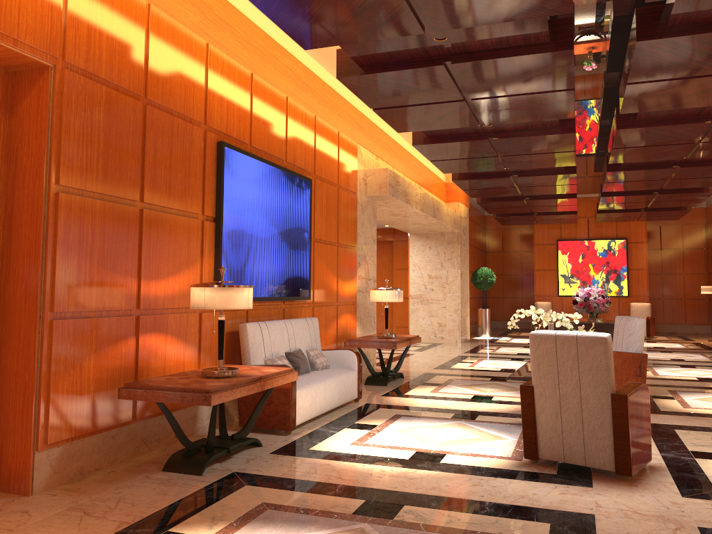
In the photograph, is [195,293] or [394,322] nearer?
[195,293]

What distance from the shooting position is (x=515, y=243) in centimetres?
2158

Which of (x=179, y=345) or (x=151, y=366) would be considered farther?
(x=179, y=345)

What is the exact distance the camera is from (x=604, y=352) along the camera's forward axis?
159 inches

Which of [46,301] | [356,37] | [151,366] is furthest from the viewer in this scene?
[356,37]

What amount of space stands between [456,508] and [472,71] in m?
3.87

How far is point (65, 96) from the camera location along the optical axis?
12.9 ft

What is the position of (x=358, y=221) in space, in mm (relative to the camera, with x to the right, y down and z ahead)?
(37, -315, 9300)

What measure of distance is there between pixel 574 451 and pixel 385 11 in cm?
339

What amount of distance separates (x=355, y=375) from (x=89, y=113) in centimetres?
392

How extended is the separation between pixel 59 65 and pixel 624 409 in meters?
4.25

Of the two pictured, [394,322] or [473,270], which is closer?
[394,322]

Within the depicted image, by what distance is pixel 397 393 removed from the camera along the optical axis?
7.46 metres

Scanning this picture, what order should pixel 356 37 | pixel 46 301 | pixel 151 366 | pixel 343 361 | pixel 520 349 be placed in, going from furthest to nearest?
pixel 520 349 → pixel 343 361 → pixel 356 37 → pixel 151 366 → pixel 46 301

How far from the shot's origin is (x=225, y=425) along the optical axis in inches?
190

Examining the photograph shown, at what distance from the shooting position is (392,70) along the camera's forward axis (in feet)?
18.9

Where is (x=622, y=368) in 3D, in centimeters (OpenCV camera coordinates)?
(291, 138, 672)

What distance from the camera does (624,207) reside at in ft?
48.3

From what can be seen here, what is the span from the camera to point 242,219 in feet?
19.3

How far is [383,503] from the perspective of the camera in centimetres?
358

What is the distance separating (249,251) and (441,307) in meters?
9.97

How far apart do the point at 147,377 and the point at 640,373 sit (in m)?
5.13

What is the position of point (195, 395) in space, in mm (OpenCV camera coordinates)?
(-1015, 973, 3902)
